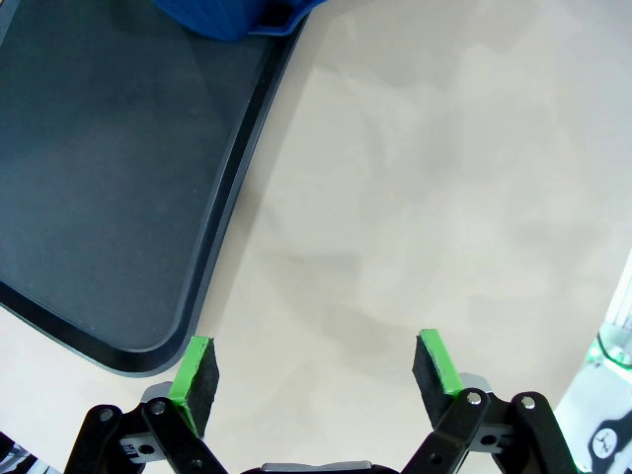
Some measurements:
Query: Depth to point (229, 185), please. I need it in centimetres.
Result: Roughly 20 centimetres.
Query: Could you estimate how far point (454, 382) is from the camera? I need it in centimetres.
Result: Roughly 10 centimetres.
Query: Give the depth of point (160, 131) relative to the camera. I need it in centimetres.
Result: Roughly 20 centimetres.
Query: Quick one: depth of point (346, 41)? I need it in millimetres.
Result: Roughly 189 millimetres.
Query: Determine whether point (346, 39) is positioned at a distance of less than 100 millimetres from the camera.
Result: No.
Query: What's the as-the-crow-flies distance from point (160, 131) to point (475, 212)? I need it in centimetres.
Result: Roughly 20 centimetres.
